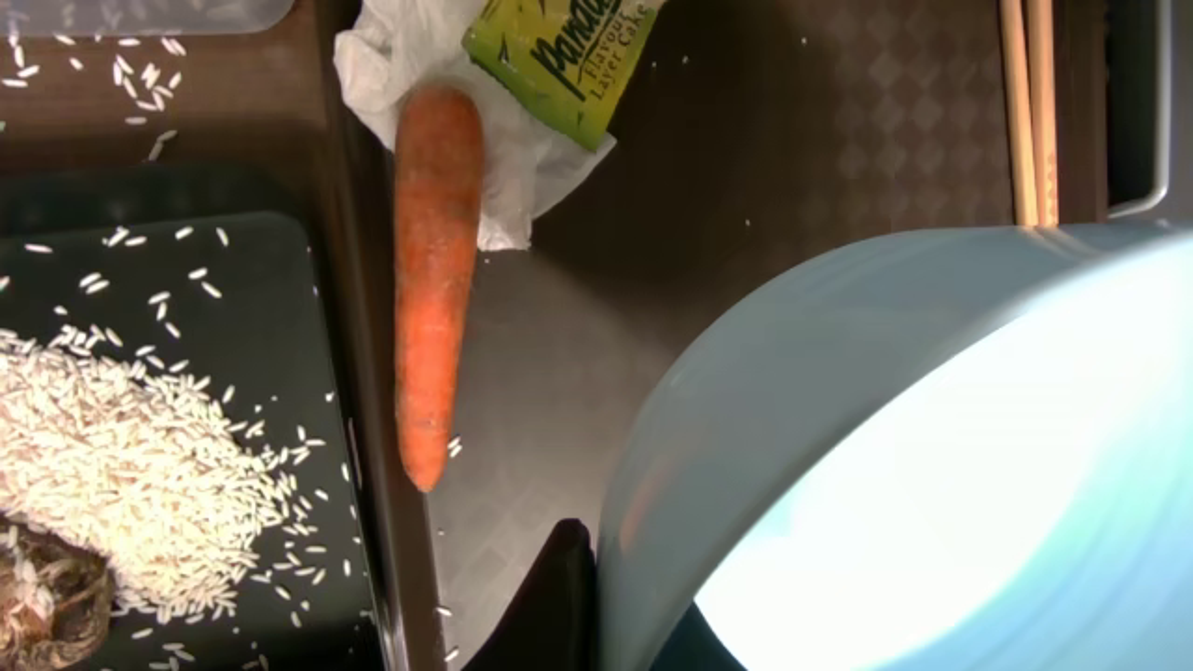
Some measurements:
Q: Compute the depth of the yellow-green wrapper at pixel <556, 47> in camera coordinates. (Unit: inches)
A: 8.0
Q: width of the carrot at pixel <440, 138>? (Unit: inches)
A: 0.9
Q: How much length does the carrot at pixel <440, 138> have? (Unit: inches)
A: 5.1
